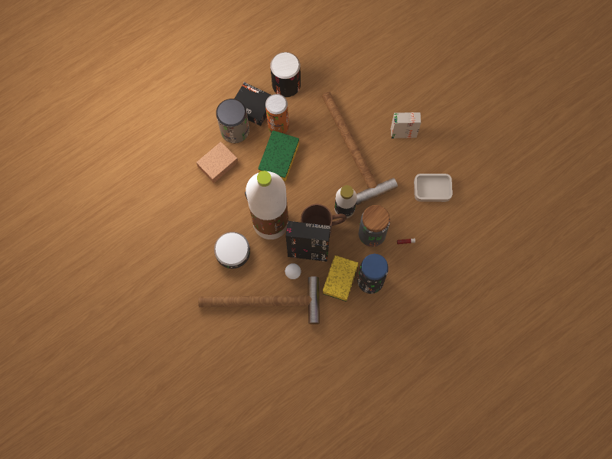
Going straight from the jar seen at (372, 273) to the bottle seen at (346, 201) covers 0.2 m.
The distance from the camera to the box seen at (307, 241) comes out to 1.9 m.
As far as I can tell, the spot at (296, 242) is 1.9 m from the camera.
Straight-line distance, the spot at (384, 265) to the box seen at (307, 241): 0.2 m.
The estimated depth of the bottle seen at (346, 201) from the camera is 1.9 m.
The distance from the spot at (38, 407) to the spot at (320, 327) is 0.7 m.
The range from the camera to the jar seen at (372, 273) is 1.8 m.
